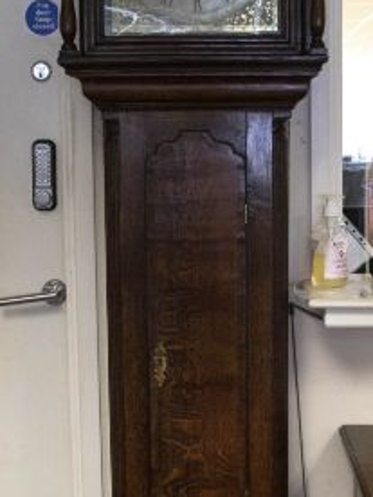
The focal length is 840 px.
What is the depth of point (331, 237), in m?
1.562
